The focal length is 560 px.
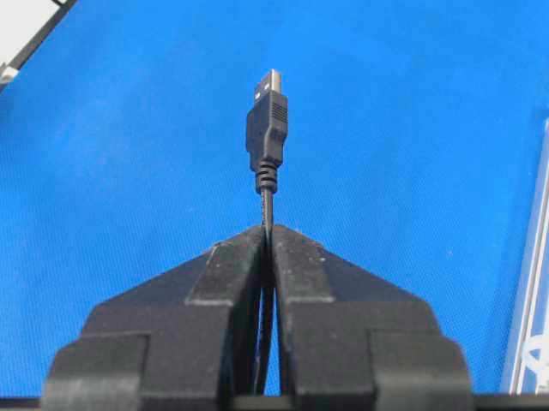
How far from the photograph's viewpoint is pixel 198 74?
29.3 cm

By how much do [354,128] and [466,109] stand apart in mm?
64

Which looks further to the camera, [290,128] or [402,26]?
[402,26]

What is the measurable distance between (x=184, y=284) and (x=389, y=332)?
4.0 centimetres

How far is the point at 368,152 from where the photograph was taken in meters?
0.281

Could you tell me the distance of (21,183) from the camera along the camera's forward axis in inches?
10.02

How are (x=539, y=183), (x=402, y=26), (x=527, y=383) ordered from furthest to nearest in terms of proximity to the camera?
(x=402, y=26), (x=539, y=183), (x=527, y=383)

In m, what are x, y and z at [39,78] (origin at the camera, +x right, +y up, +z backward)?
(-0.117, 0.068, -0.281)

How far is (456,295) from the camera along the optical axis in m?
0.251

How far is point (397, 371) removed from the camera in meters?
0.078

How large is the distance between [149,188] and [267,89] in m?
0.116

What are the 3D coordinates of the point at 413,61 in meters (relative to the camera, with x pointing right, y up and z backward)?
(0.080, 0.085, -0.311)

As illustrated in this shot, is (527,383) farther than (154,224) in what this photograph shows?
No

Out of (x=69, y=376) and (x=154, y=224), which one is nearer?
(x=69, y=376)

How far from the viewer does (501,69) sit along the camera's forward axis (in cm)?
31.5

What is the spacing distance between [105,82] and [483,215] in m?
0.200

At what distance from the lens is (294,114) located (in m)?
0.287

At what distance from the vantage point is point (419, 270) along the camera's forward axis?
25.5cm

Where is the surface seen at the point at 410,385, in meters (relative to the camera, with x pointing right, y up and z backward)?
(0.019, -0.023, -0.076)

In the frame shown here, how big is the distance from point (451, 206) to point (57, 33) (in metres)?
0.223

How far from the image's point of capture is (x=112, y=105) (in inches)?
10.97

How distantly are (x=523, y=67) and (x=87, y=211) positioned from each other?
0.823ft

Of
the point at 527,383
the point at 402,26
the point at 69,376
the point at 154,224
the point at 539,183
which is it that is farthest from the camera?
the point at 402,26
